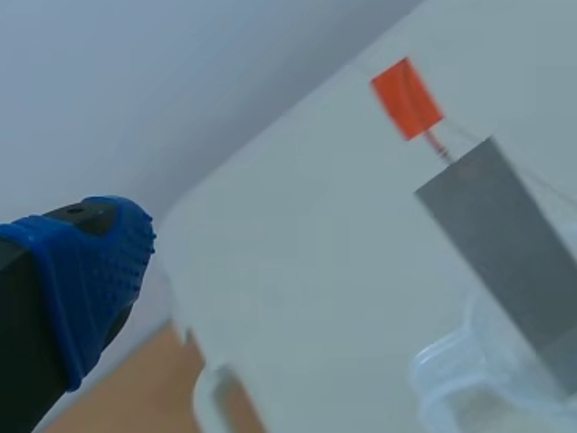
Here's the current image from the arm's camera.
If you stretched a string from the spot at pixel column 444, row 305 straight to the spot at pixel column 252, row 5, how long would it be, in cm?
Approx. 46cm

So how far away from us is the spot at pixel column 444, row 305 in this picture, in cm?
Approx. 40cm

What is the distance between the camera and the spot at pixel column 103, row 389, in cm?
Approx. 85cm

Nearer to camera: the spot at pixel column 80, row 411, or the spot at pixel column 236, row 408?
The spot at pixel column 236, row 408

